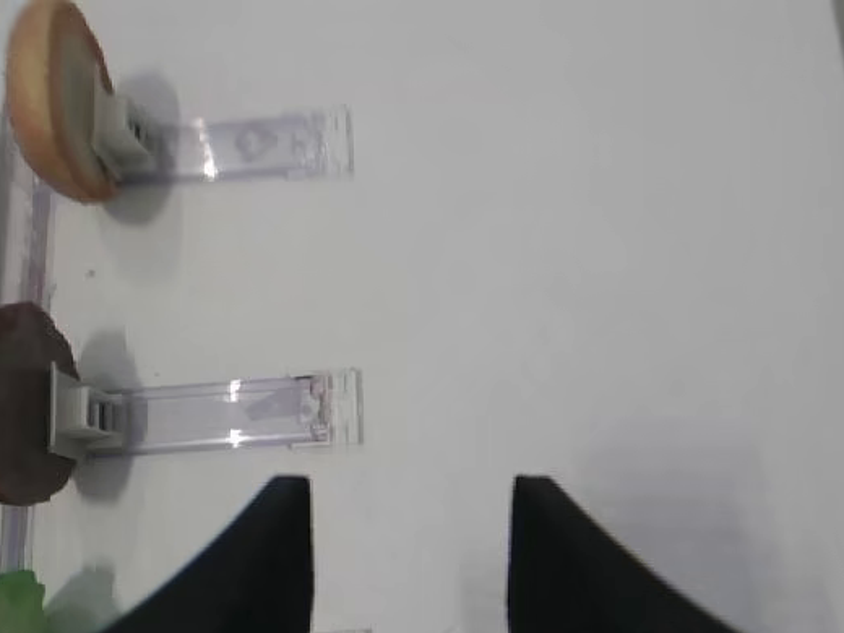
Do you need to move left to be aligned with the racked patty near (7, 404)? yep
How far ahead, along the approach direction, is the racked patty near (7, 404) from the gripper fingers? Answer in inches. ~7.7in
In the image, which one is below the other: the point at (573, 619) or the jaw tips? the point at (573, 619)
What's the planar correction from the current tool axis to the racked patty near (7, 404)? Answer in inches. 6.5in left and 2.7in down
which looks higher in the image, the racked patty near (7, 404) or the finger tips the racked patty near (7, 404)
